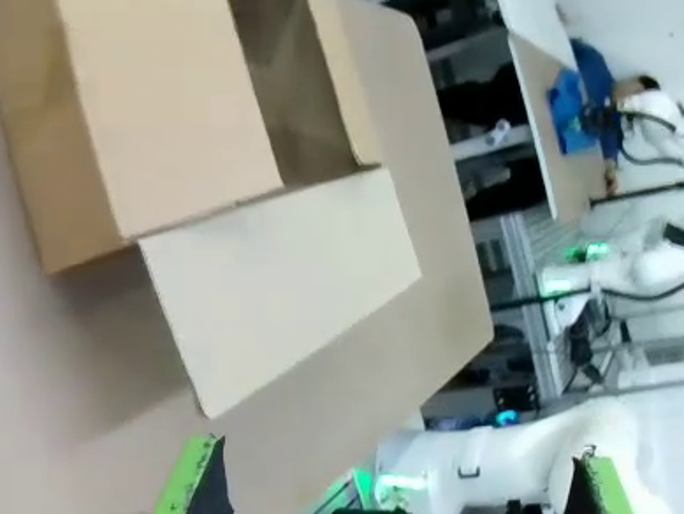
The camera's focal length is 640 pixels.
the point at x=507, y=305 distance from viewpoint (cm)	191
further back: the point at x=472, y=14 or the point at x=211, y=74	point at x=472, y=14
the point at x=299, y=396 behind the point at x=204, y=240 (depth) (cm)	22
viewer distance to the point at x=510, y=25 (cm)	176
